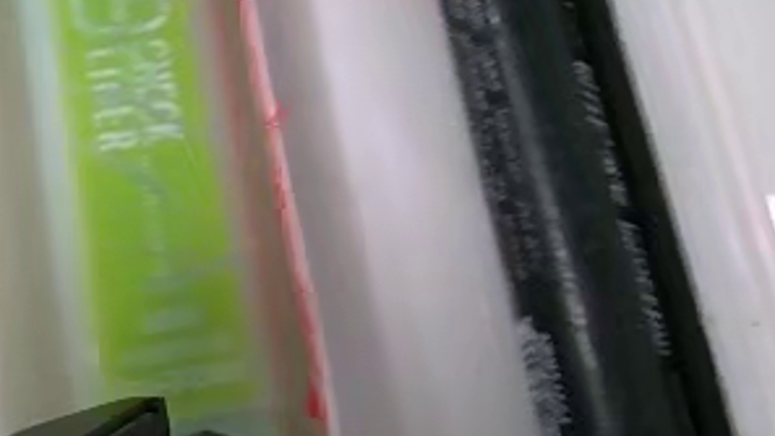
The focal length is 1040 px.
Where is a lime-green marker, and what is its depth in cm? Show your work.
Pixel: (126, 97)
Edges: (33, 95), (216, 67)
Size in pixels = sqrt((216 - 33)^2 + (95 - 67)^2) = 185 px
Real size: about 2.4 cm
Distance = focal length * real size / size in pixels = 1040 * 2.4 / 185 = 13.5 cm
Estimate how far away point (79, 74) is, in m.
0.128
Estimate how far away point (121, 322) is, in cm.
12.2
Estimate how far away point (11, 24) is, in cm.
13.6
